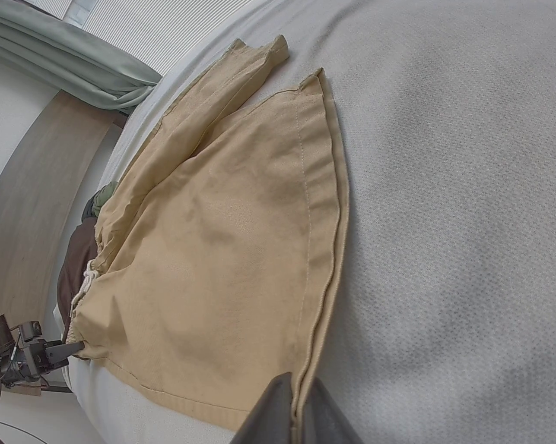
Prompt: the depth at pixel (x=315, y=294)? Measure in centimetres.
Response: Close to 9.3 cm.

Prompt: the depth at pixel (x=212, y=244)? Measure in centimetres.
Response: Close to 15.5 cm.

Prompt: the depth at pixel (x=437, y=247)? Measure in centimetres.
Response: Close to 7.5 cm.

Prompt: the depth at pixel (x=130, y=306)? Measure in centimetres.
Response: Close to 19.0 cm.

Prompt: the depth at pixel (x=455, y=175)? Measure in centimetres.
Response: Close to 8.0 cm.

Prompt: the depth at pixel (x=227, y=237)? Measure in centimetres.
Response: Close to 14.7 cm.

